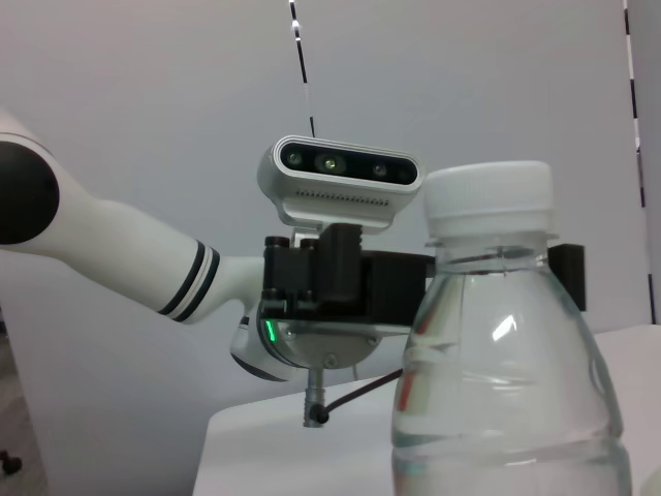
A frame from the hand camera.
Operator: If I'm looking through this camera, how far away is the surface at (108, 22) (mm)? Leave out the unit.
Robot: 728
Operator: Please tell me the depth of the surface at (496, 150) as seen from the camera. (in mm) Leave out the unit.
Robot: 798
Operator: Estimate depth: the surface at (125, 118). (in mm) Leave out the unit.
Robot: 744
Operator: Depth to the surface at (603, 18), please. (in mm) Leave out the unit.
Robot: 781
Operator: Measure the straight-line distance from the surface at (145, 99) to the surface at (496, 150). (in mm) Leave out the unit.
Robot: 435
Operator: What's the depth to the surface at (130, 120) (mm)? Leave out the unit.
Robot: 745
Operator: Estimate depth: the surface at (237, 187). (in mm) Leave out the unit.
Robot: 773
